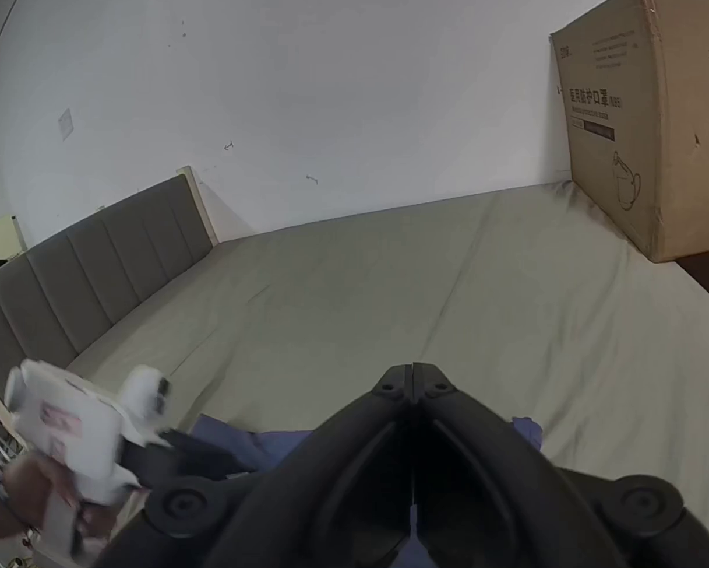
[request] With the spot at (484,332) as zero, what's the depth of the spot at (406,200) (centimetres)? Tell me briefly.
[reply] 67.1 centimeters farther.
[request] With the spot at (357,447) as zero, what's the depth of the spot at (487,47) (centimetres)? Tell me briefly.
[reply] 70.9 centimeters farther.
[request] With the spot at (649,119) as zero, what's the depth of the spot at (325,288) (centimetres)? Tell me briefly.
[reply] 40.9 centimeters farther.
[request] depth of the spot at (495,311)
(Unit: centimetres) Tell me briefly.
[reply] Looks like 49.9 centimeters.
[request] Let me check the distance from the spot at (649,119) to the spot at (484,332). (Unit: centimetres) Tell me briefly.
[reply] That's roughly 46.0 centimeters.
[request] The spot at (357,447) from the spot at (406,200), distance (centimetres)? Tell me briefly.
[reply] I'd say 113.1 centimeters.
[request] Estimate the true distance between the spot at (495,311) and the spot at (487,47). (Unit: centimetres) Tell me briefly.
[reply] 84.4 centimeters or so.
